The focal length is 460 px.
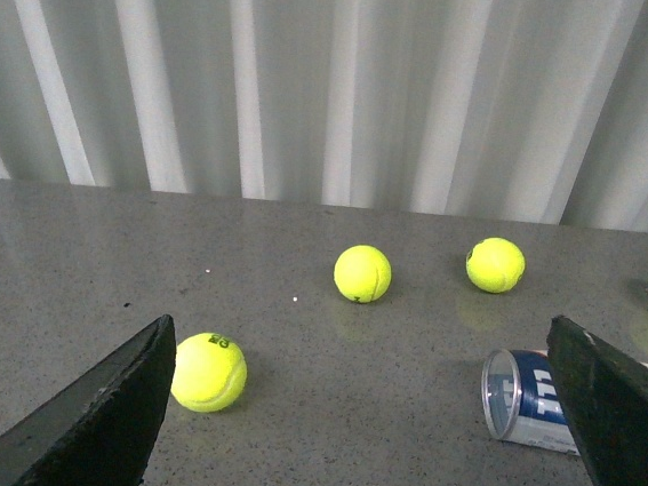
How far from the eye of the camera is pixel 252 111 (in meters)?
0.679

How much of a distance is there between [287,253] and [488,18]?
0.408m

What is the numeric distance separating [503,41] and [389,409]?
50.8cm

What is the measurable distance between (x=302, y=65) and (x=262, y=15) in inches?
3.54

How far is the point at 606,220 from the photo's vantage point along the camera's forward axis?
750 mm

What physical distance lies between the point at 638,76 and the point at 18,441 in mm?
795

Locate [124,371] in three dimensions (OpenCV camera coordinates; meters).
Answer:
(-0.035, 0.022, 0.078)

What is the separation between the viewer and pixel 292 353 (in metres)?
0.470

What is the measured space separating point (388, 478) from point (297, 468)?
0.238 feet

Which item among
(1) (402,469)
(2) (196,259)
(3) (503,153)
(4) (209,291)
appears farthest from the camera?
(3) (503,153)

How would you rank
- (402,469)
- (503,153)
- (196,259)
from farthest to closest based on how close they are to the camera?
(503,153)
(196,259)
(402,469)

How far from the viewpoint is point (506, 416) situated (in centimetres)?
38.2

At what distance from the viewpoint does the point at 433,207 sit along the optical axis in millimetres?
758

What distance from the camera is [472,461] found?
38.1 centimetres

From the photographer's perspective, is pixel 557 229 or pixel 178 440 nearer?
pixel 178 440

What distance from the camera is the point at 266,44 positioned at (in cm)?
62.7

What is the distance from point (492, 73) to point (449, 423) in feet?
1.571

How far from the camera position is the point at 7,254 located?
58.9 cm

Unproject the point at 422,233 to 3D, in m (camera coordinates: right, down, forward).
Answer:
(0.150, -0.014, 0.701)

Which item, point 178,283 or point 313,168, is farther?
point 313,168

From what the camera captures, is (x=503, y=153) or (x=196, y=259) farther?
(x=503, y=153)

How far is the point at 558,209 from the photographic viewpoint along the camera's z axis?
74.3 centimetres

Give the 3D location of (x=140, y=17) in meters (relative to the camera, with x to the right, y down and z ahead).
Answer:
(-0.251, -0.307, 0.610)
